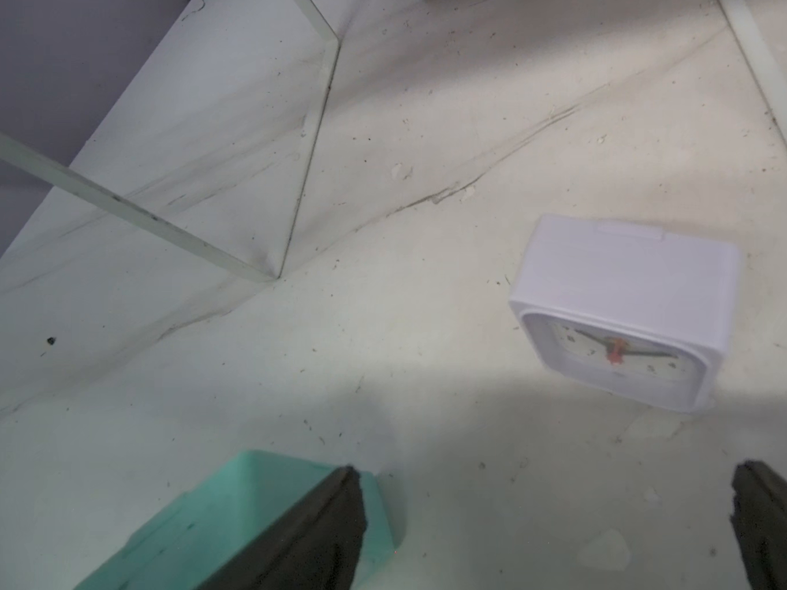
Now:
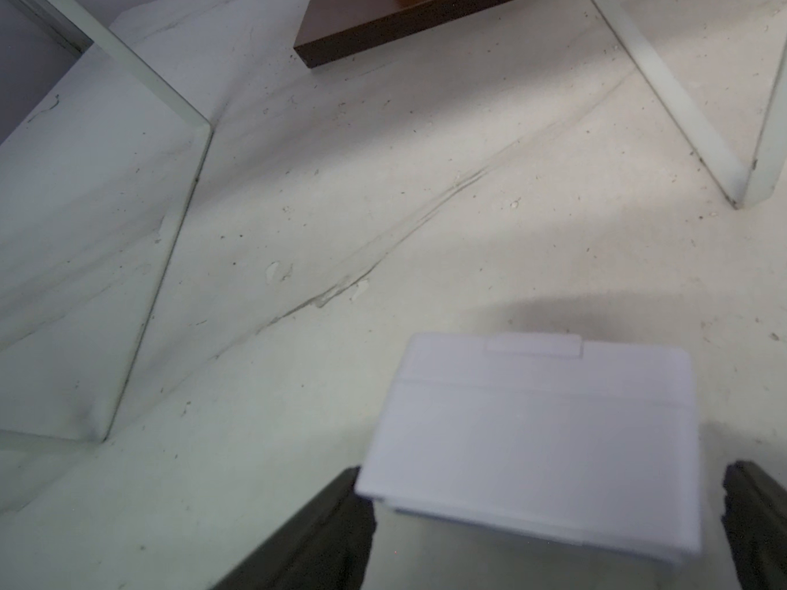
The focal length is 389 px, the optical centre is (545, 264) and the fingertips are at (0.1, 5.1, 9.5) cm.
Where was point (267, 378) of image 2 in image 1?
[396, 251]
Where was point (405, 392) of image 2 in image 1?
[538, 249]
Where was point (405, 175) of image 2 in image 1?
[506, 103]
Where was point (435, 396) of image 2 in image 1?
[559, 253]
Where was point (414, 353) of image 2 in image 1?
[544, 227]
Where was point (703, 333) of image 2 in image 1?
[748, 262]
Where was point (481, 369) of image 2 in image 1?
[592, 241]
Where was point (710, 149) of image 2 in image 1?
[783, 110]
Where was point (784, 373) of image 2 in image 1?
out of view
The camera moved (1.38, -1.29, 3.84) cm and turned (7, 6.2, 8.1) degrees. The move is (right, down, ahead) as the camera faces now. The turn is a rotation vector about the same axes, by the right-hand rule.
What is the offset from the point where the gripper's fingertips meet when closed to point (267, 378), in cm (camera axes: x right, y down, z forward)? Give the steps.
In image 1: (396, 251)
Lens distortion: small
With the camera's turn undone = (396, 251) rotated by (-7, -6.2, -8.1) degrees = (347, 325)
Parallax in x = 347 − 267 = 80 px
Pixels from centre = 347 − 545 = -198 px
Depth = (focal length × move right − pixels from centre × move ahead) / parallax = (389 × 1.38 − (-198) × 3.84) / 80 = (536.82 − (-760.32)) / 80 = 1297.14 / 80 = 16.2 cm
Right of the camera ≈ -11.6 cm
Down from the camera ≈ 4.5 cm
From the fingertips = (right, down, depth) − fingertips = (-11.6, 4.5, 16.2) − (0.1, 5.1, 9.5) = (-11.7, -0.6, 6.7) cm
Would the fingertips close on that exact spot? no
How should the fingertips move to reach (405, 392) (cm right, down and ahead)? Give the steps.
In image 1: (538, 249)
Lens distortion: small
With the camera's turn undone = (538, 249) rotated by (-7, -6.2, -8.1) degrees = (497, 301)
Parallax in x = 497 − 405 = 92 px
Pixels from centre = 497 − 545 = -48 px
Depth = (focal length × move right − pixels from centre × move ahead) / parallax = (389 × 1.38 − (-48) × 3.84) / 92 = (536.82 − (-184.32)) / 92 = 721.14 / 92 = 7.8 cm
Right of the camera ≈ -2.8 cm
Down from the camera ≈ 2.4 cm
From the fingertips = (right, down, depth) − fingertips = (-2.8, 2.4, 7.8) − (0.1, 5.1, 9.5) = (-2.9, -2.7, -1.7) cm
Would the fingertips close on that exact spot? no
